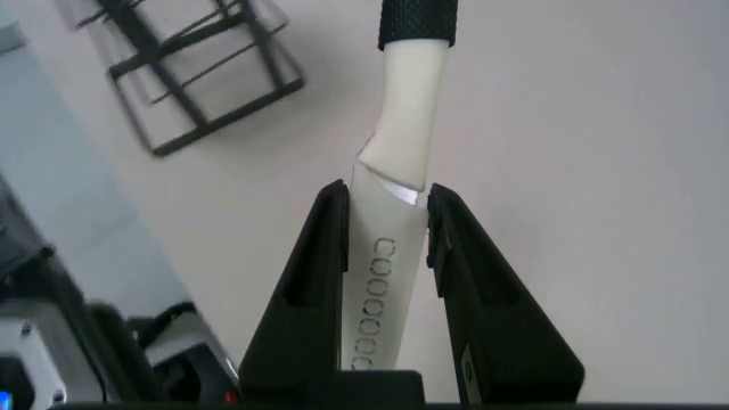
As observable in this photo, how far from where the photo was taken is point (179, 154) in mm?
288

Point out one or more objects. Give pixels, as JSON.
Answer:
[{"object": "white knife", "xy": [406, 108]}]

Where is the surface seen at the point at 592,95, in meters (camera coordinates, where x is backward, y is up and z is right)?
(-0.279, 0.082, 0.173)

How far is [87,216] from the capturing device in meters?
1.211

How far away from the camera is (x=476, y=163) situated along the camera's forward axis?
0.866 ft

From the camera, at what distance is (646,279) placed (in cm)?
22.3

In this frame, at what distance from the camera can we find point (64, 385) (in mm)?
255

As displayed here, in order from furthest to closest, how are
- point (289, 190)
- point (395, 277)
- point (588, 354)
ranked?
point (289, 190)
point (588, 354)
point (395, 277)

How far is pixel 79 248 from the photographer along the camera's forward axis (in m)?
1.185

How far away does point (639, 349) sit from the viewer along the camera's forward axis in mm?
209

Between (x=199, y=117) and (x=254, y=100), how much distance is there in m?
0.044

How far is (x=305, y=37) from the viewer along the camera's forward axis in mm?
329

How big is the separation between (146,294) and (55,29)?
91.8 centimetres

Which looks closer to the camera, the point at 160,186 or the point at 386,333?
the point at 386,333

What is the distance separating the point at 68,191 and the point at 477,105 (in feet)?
4.724

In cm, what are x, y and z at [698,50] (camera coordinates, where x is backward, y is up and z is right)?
(-28.8, 11.9, 26.0)

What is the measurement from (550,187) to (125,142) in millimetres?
320

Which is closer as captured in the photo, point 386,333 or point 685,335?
point 386,333
